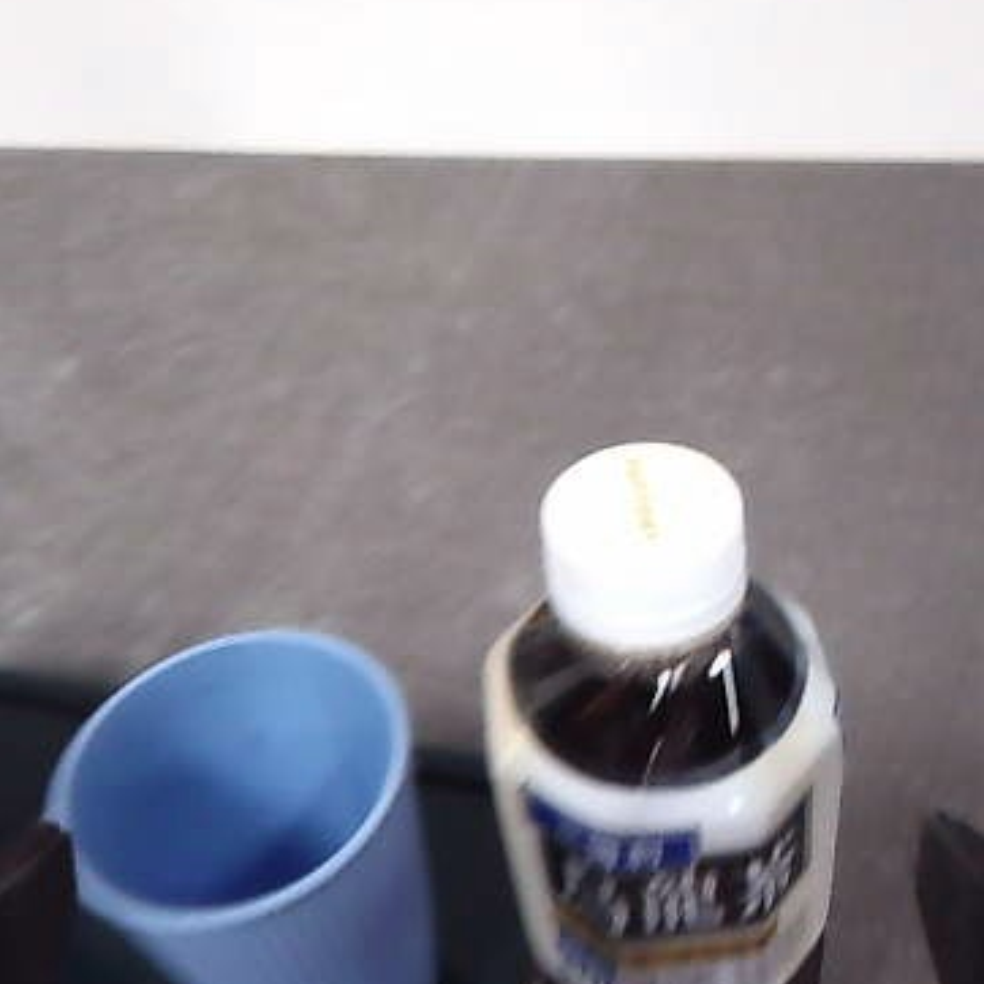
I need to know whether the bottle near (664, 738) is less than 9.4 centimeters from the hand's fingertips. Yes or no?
yes
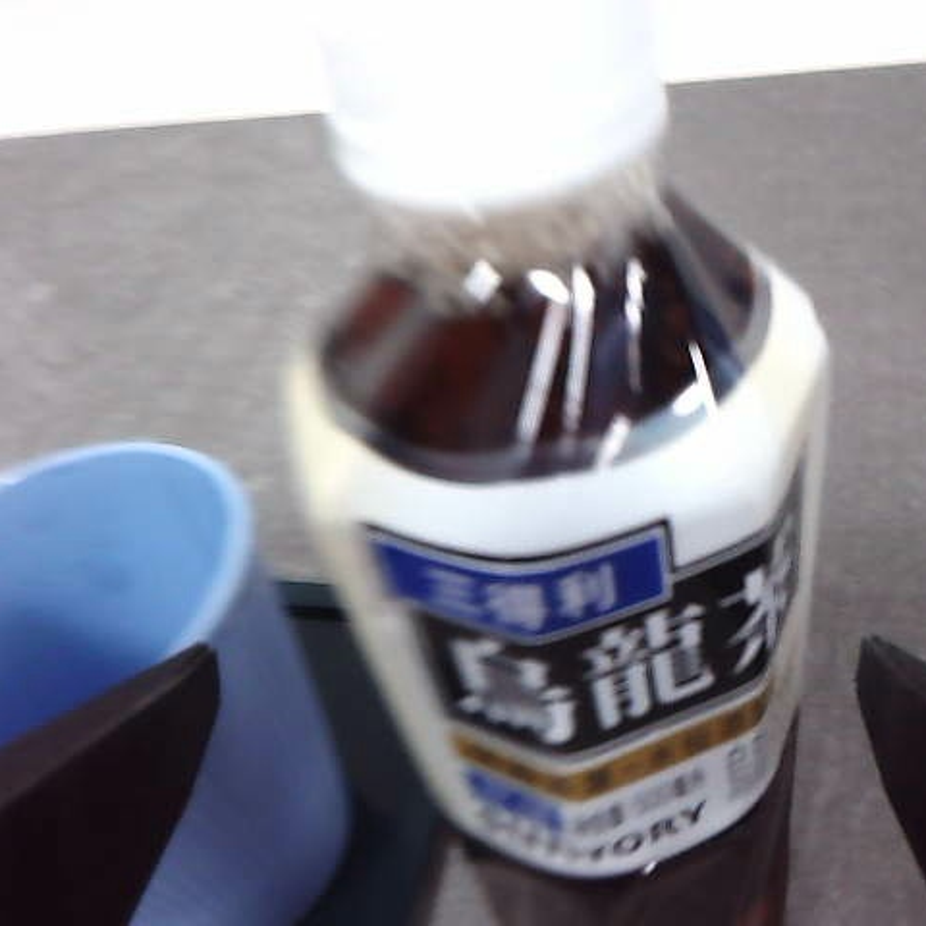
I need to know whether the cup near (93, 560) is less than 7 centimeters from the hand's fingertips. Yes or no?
no
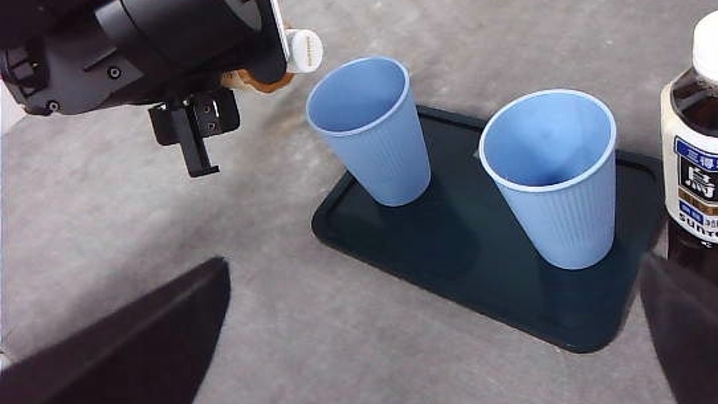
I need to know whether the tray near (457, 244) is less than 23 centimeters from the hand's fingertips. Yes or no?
no
